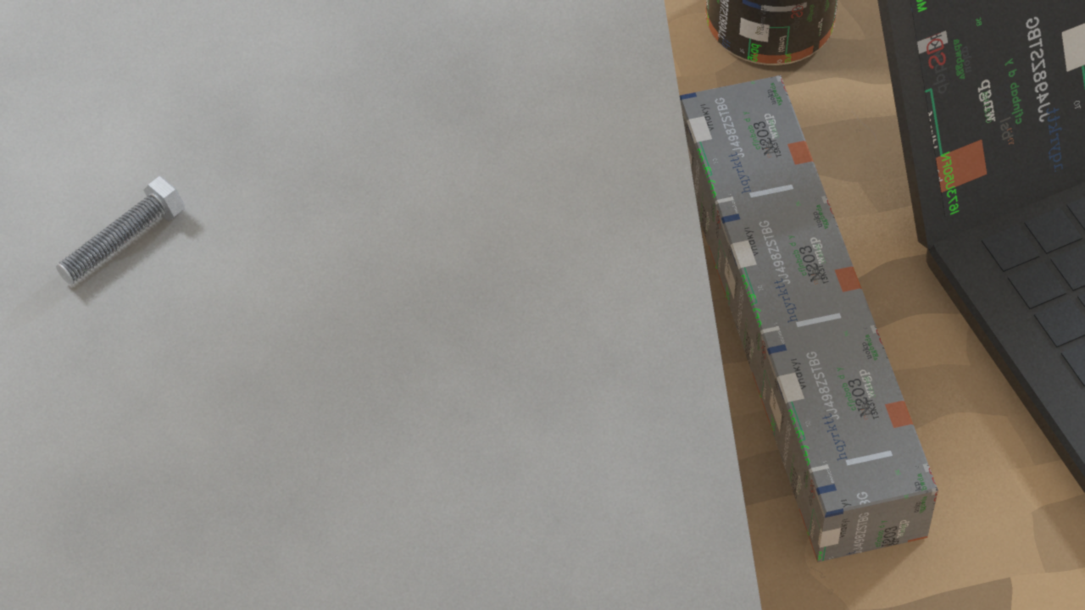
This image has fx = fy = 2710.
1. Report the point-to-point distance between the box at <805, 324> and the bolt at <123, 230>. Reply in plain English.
My estimate is 27.7 cm.
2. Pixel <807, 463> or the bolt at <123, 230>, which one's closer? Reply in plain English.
Looks like the bolt at <123, 230>.
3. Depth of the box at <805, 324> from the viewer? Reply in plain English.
98.3 cm.
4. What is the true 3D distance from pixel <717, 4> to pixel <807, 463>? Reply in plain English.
I'd say 22.0 cm.
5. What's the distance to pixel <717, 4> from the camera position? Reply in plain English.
I'd say 108.0 cm.
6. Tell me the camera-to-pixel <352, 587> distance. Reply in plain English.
76.2 cm from the camera.
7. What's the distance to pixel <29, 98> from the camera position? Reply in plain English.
Depth: 86.1 cm.
